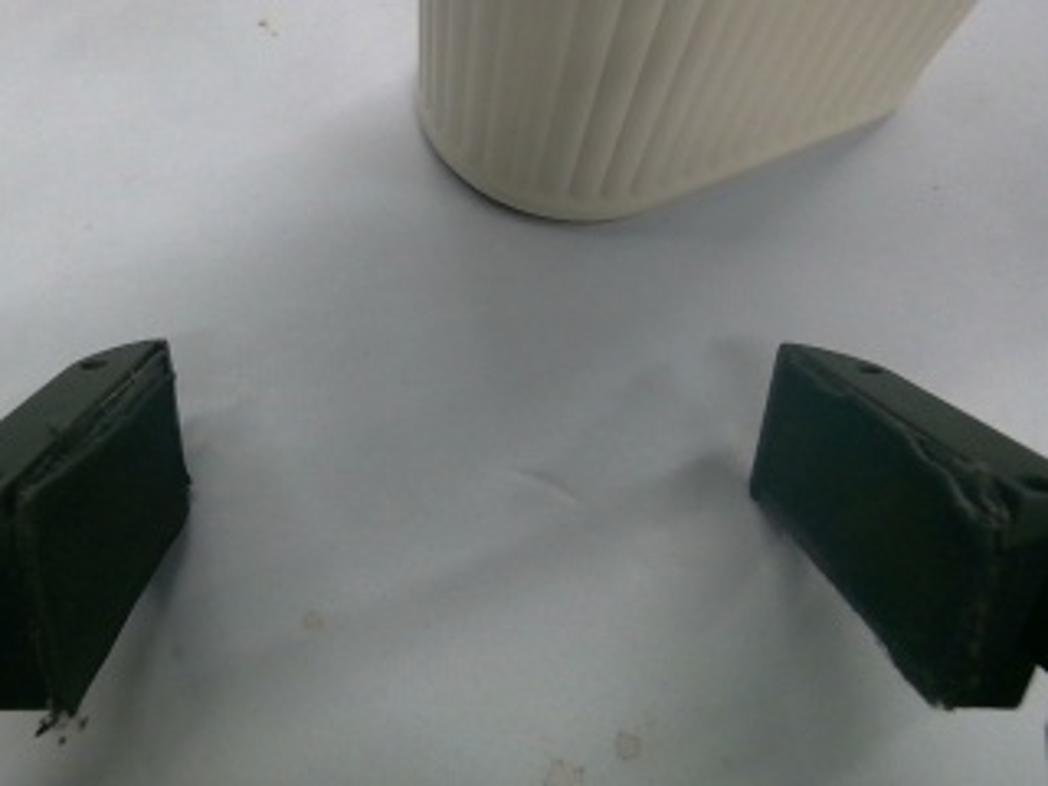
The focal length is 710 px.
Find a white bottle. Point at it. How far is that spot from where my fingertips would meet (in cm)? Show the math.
Where the fingertips would meet: pixel (457, 362), depth ≈ 10.8 cm
White bottle: pixel (600, 106), depth ≈ 9.9 cm
Ahead = object depth - fingertip depth = 9.9 - 10.8 = -0.9 cm
Right of the fingertips ≈ 2.0 cm
Down from the fingertips ≈ -3.6 cm
Total distance = √(ahead² + right² + down²) = √((-0.9)² + 2.0² + (-3.6)²) = 4.2 cm
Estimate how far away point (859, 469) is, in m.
0.07
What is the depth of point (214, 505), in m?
0.10
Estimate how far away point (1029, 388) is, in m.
0.11
